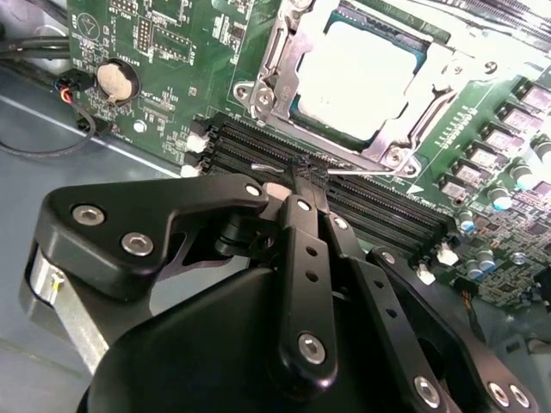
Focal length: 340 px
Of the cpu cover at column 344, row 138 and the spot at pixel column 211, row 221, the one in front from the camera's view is the spot at pixel column 211, row 221.
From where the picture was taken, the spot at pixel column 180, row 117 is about 19.0cm away.
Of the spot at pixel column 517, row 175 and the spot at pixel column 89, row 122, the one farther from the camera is the spot at pixel column 89, row 122.
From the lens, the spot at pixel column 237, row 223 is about 10.6cm away.
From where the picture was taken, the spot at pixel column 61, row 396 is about 11.5cm away.
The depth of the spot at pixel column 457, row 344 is 8.8cm.
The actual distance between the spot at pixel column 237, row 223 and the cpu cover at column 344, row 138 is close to 8.6cm.
